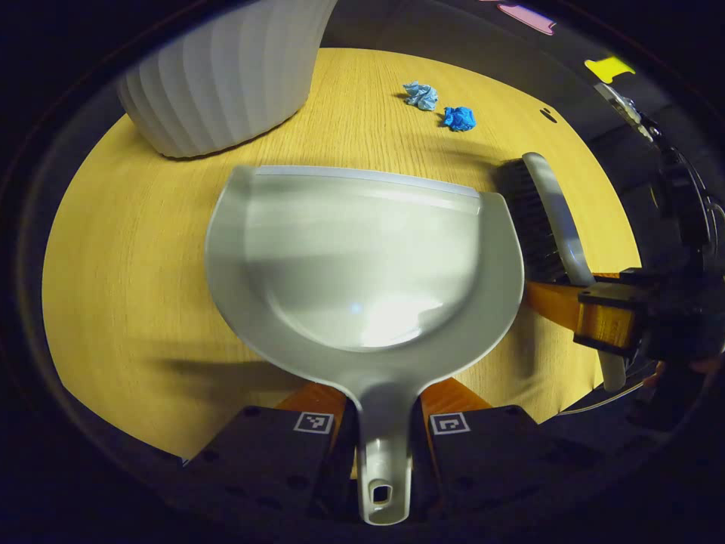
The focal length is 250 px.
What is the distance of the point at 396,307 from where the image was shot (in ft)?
0.508

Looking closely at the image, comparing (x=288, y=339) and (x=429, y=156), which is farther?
(x=429, y=156)

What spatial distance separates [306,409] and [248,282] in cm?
9.4

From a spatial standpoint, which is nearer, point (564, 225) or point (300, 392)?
point (300, 392)

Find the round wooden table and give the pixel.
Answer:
(124, 248)

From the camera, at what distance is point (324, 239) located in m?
0.160

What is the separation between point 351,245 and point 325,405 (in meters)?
0.111

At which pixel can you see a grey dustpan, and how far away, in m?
[367, 257], 0.160 m

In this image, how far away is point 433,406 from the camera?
0.275 ft

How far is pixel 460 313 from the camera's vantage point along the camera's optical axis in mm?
151

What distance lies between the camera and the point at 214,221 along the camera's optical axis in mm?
124

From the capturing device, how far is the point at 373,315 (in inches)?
6.02

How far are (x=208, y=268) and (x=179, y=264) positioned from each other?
0.206 ft

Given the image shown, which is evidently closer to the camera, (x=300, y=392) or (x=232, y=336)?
(x=300, y=392)

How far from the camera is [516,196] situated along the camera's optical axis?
0.204 metres

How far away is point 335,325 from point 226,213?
0.109m

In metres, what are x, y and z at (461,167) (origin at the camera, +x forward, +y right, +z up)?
(0.208, 0.098, 0.121)

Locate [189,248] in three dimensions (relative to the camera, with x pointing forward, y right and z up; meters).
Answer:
(0.151, -0.134, 0.021)

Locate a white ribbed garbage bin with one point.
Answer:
(223, 76)

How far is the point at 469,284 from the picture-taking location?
0.523ft
